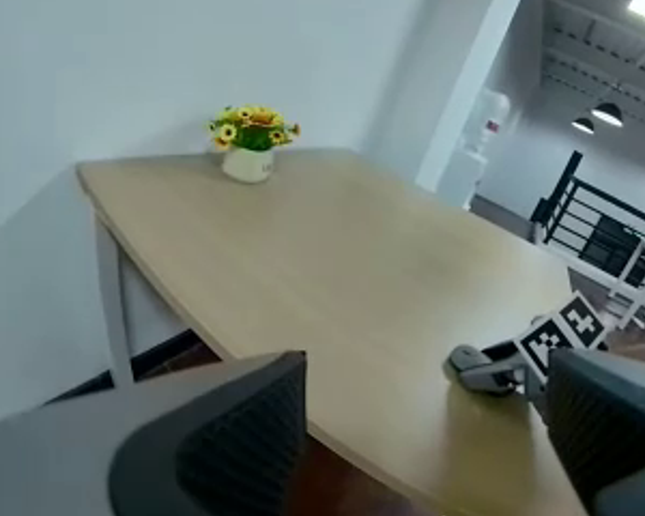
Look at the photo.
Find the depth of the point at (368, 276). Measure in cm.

about 60.3 cm

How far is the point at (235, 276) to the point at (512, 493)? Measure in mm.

about 459 mm

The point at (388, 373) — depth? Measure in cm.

about 42.1 cm

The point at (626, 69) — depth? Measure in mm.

about 2499 mm

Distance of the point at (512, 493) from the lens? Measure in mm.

about 289 mm

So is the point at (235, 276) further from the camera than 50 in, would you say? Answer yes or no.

no

